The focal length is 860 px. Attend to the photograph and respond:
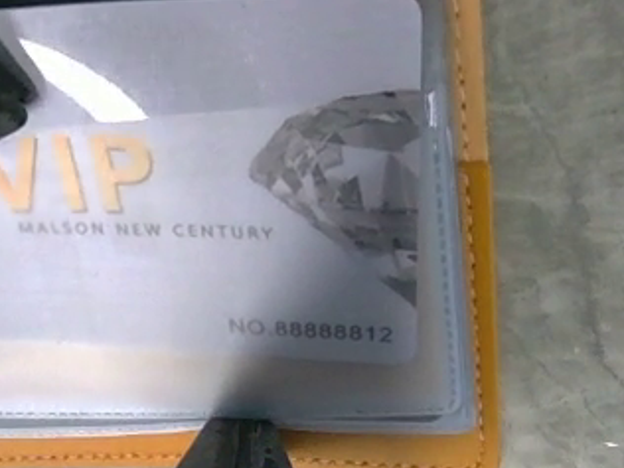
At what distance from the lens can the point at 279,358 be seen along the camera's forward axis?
0.416 ft

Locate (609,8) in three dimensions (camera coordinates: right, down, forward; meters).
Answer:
(0.036, -0.027, 0.108)

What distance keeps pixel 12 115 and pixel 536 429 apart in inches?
3.66

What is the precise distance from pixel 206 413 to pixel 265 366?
0.59 inches

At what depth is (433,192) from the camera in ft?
0.37

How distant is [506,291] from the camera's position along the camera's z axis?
12.9 centimetres

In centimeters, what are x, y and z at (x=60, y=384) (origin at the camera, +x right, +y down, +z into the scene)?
(-4.1, 2.4, 13.5)

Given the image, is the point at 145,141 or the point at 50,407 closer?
the point at 145,141

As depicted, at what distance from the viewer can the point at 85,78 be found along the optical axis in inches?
4.38

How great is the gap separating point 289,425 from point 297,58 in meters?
0.06

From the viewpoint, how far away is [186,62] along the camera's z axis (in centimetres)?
10.9

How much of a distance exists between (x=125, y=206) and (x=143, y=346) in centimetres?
2.3

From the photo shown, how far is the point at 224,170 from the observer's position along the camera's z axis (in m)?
0.12

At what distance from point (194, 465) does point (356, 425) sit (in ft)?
0.10

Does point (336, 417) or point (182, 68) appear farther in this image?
point (336, 417)

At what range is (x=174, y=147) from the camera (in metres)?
0.11

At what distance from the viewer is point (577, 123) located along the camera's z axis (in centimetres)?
11.5

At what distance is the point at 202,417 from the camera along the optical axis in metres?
0.14

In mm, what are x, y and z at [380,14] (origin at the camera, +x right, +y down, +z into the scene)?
(8, -25, 104)
